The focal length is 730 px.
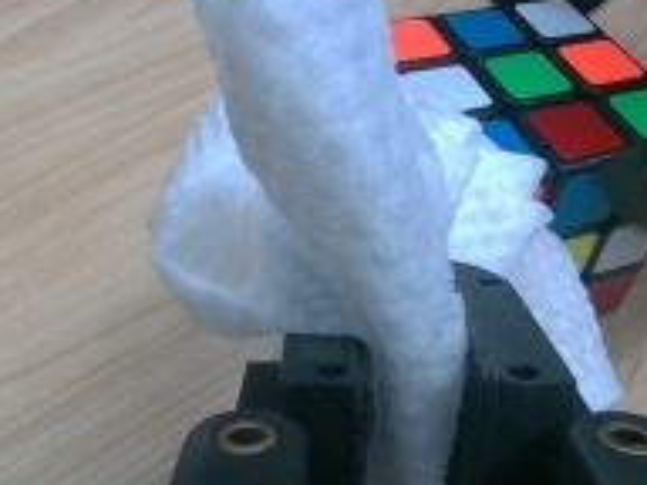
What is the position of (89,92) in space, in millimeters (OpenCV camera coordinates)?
(-74, -47, 235)

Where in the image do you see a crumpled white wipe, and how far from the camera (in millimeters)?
(355, 213), 76 millimeters

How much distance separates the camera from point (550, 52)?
0.157 m

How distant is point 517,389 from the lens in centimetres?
7.2

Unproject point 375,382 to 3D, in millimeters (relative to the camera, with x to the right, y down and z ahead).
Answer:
(6, 16, 85)

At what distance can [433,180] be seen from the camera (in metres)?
0.089

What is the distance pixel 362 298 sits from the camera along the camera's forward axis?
8.1cm

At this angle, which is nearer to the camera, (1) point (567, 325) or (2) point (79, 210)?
(1) point (567, 325)

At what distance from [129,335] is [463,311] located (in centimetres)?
10.6

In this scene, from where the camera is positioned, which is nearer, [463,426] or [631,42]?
[463,426]

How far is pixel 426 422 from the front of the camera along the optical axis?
8.4 cm

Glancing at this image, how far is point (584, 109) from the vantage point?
0.472 ft

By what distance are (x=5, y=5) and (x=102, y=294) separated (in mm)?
143

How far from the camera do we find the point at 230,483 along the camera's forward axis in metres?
0.062

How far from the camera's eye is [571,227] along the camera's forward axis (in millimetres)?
142

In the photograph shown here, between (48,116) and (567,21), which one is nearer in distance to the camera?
(567,21)

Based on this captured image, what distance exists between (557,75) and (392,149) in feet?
0.292

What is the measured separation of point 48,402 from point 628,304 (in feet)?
0.469
